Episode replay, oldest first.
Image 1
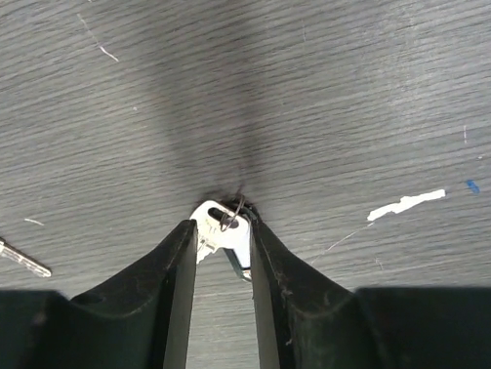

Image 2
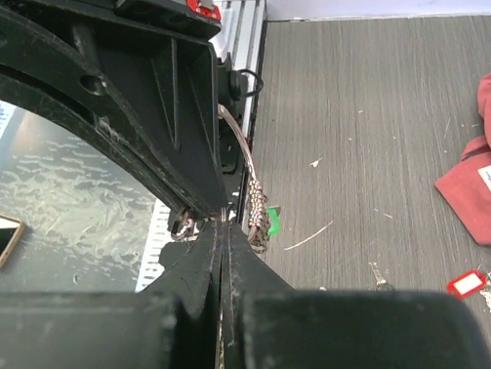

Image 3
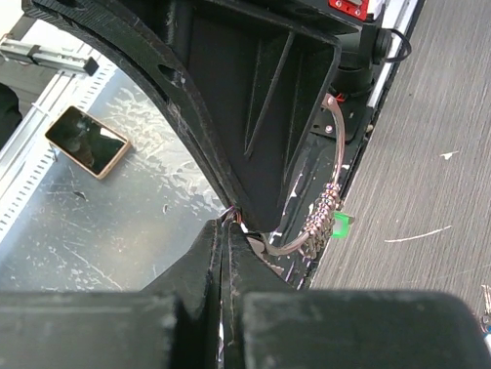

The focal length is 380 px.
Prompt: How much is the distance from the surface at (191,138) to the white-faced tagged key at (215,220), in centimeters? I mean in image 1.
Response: 3.8

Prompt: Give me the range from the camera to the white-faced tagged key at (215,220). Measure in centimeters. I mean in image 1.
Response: 16.7

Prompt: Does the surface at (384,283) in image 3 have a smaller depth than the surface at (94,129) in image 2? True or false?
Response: False

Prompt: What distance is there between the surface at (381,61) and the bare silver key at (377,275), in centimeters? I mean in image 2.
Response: 37.5

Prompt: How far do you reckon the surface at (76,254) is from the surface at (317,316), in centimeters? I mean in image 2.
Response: 59.0

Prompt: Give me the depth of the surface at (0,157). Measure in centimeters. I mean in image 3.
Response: 67.7

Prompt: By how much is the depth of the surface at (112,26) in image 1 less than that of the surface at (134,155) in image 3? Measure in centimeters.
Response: 47.6

